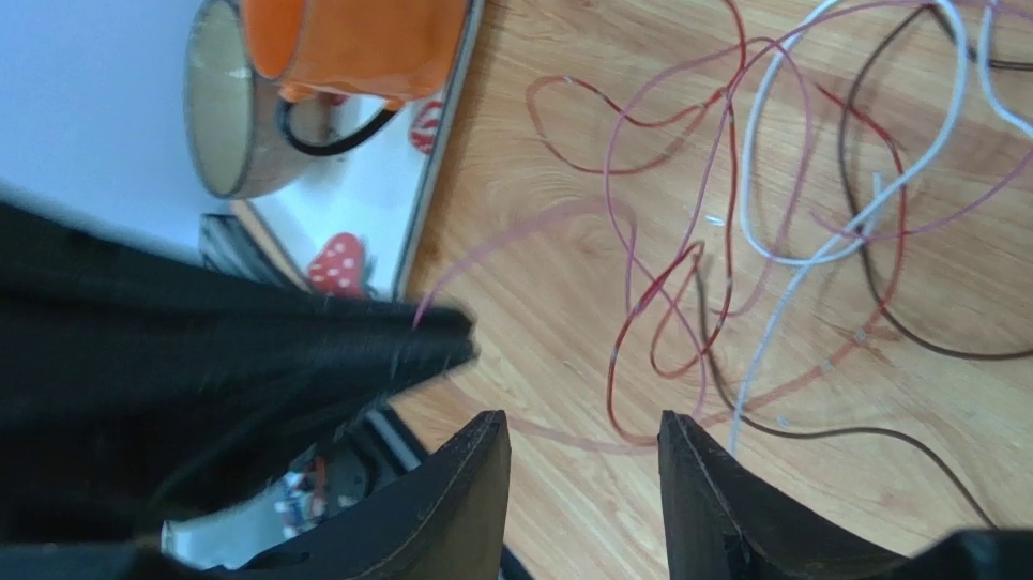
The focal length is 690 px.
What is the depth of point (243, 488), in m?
0.172
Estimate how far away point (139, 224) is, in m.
0.686
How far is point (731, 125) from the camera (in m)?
0.255
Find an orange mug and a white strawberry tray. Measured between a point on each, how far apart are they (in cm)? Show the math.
Orange mug: at (351, 29), depth ≈ 32.1 cm
White strawberry tray: at (361, 192), depth ≈ 46.0 cm
Offset across the image ≈ 5.9 cm
Depth offset = 46.0 − 32.1 = 13.9 cm
Straight-line distance = √(offset across the image² + depth offset²) = √(5.9² + 13.9²) = 15.1 cm
